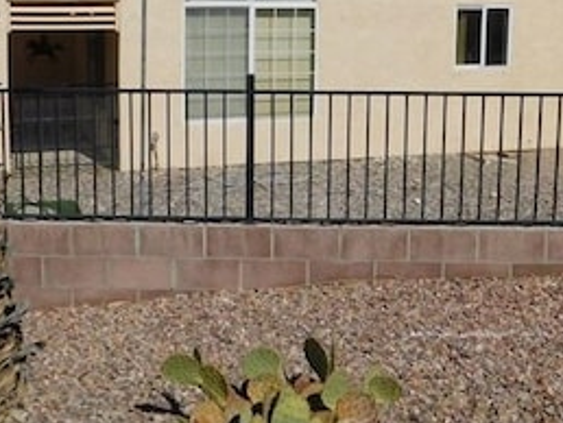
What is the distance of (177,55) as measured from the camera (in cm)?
1103

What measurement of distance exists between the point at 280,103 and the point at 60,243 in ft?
18.1

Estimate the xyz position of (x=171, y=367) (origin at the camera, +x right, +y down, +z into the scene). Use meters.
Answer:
(-0.57, 0.79, 4.63)

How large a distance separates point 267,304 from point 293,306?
19cm

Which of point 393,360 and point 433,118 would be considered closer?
point 393,360

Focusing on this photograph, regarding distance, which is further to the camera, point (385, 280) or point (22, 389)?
point (385, 280)

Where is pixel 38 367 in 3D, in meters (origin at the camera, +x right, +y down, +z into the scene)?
(-1.51, 0.95, 5.53)

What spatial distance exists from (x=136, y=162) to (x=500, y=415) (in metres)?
7.14

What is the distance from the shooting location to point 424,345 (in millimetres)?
5746

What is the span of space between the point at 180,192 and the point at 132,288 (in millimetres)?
2939

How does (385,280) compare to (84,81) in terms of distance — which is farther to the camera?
(84,81)

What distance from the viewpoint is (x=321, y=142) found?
11760mm

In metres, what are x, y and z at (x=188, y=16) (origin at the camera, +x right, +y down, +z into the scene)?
(-1.18, -2.49, 11.01)

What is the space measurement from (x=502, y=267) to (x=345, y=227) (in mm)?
1197

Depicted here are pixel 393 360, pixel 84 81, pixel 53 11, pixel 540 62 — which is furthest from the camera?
pixel 84 81

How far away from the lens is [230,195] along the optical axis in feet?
31.0

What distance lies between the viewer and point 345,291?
669 cm

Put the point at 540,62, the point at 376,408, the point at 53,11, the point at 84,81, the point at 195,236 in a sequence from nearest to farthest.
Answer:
the point at 376,408 < the point at 195,236 < the point at 53,11 < the point at 540,62 < the point at 84,81

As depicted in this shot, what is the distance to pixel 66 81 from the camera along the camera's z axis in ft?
58.0

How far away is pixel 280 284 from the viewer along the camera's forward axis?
6.77m

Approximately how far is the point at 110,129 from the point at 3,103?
341cm

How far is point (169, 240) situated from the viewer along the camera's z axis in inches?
260

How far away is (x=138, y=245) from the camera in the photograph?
6.60m
